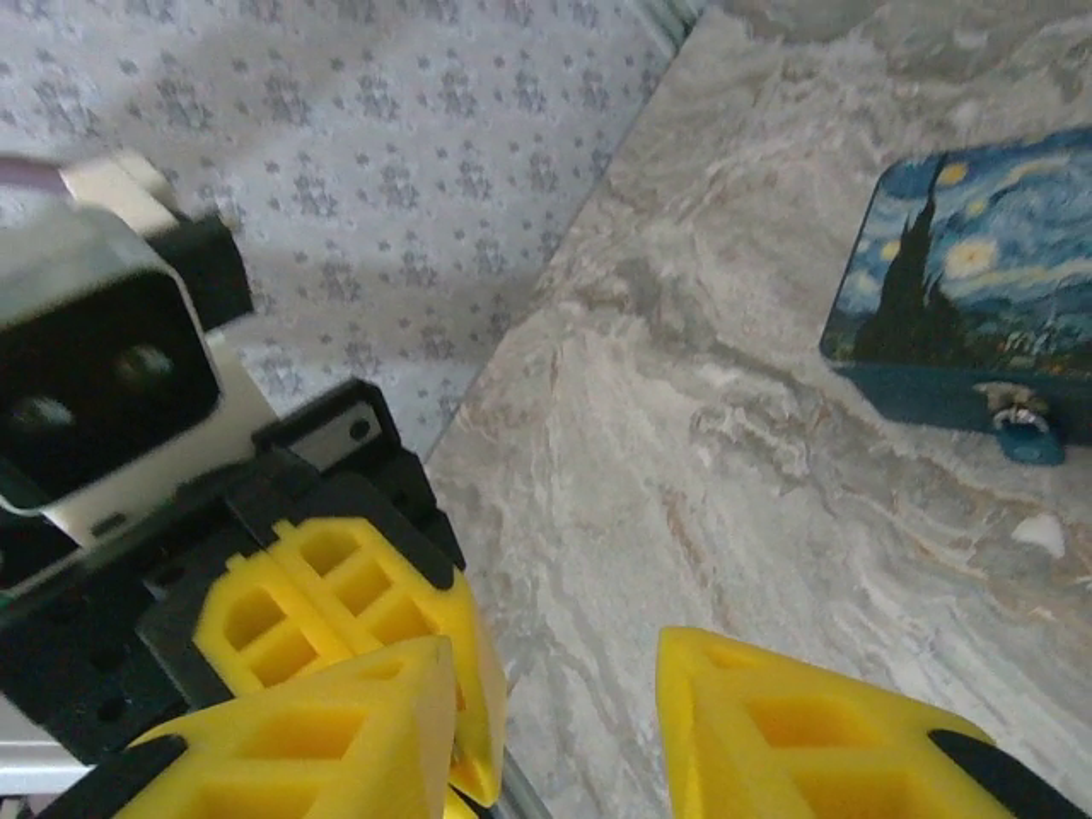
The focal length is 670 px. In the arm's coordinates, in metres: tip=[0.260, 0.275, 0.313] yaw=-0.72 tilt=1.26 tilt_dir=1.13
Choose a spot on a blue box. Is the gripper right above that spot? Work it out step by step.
Blue box: pixel (971, 282)
Where the gripper would land: below the picture
Gap right in the picture ≈ 0.076 m
Gap up in the picture ≈ 0.208 m
Picture right, in the arm's axes = (cos(yaw), sin(yaw)) = (cos(-0.72), sin(-0.72)) = (0.752, -0.659)
Picture up, in the arm's axes = (-sin(yaw), cos(yaw)) = (0.659, 0.752)
Move = gap right · picture right + gap up · picture up = 0.076 · (0.752, -0.659) + 0.208 · (0.659, 0.752) = (0.194, 0.106) m
Goal = tip + move = (0.260, 0.275) + (0.194, 0.106) = (0.454, 0.381) m
Length of the move = √(0.194² + 0.106²) = 0.221 m
Lined up (within 0.02 m)? 0.221 ≥ 0.02, so no
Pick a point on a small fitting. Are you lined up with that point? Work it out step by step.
Small fitting: pixel (1024, 429)
Where the gripper would land: below the picture
Gap right in the picture ≈ 0.065 m
Gap up in the picture ≈ 0.155 m
Picture right, in the arm's axes = (cos(yaw), sin(yaw)) = (cos(-0.72), sin(-0.72)) = (0.752, -0.659)
Picture up, in the arm's axes = (-sin(yaw), cos(yaw)) = (0.659, 0.752)
Move = gap right · picture right + gap up · picture up = 0.065 · (0.752, -0.659) + 0.155 · (0.659, 0.752) = (0.151, 0.074) m
Goal = tip + move = (0.260, 0.275) + (0.151, 0.074) = (0.411, 0.349) m
Length of the move = √(0.151² + 0.074²) = 0.168 m
Lined up (within 0.02 m)? 0.168 ≥ 0.02, so no
